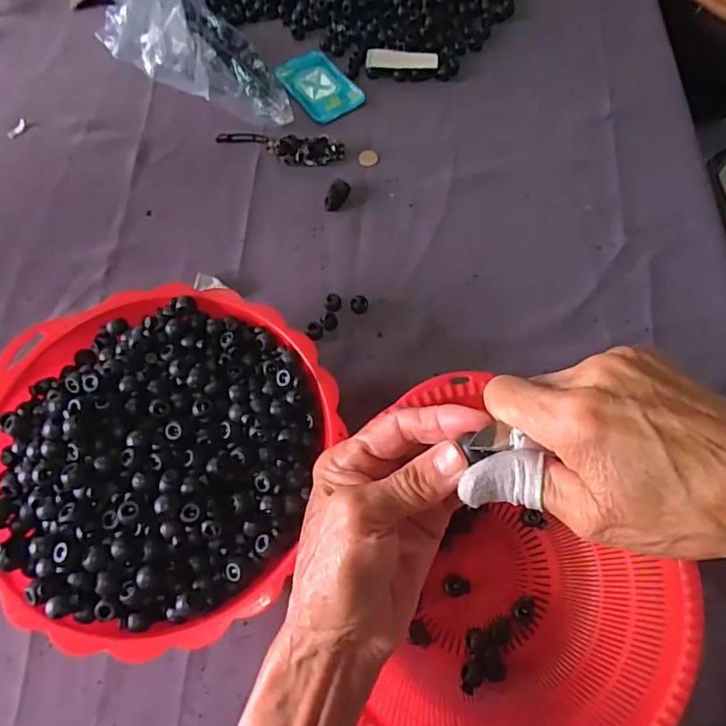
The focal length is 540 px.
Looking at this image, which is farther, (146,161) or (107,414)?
(146,161)

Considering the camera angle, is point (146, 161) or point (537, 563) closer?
point (537, 563)

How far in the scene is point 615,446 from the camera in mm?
186

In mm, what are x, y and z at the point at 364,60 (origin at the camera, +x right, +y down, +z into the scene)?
(2, -338, 603)

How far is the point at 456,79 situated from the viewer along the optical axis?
603mm

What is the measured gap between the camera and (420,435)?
238 millimetres

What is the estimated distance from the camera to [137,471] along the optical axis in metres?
0.35

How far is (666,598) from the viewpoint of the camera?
33.5 cm

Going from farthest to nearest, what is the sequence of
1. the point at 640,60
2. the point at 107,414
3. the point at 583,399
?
the point at 640,60
the point at 107,414
the point at 583,399

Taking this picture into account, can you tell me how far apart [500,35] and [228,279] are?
441 millimetres

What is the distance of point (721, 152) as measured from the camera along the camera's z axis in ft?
2.95

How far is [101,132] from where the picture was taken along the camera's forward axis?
567mm

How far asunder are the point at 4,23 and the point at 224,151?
0.33 metres

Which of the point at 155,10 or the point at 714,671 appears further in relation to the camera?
the point at 155,10

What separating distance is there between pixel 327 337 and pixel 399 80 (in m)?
0.32

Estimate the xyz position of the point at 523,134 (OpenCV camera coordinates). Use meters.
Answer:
(0.171, -0.243, 0.571)

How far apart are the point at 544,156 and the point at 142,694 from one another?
23.31 inches

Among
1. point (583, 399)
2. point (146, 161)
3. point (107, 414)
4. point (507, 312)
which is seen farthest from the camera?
point (146, 161)

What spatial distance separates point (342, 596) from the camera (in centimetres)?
21.4

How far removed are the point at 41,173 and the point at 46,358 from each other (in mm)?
259

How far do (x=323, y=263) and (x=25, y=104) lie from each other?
37.8cm

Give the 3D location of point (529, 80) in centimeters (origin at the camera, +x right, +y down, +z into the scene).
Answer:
(18.8, -31.8, 60.6)

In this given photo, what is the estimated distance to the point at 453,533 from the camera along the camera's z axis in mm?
402
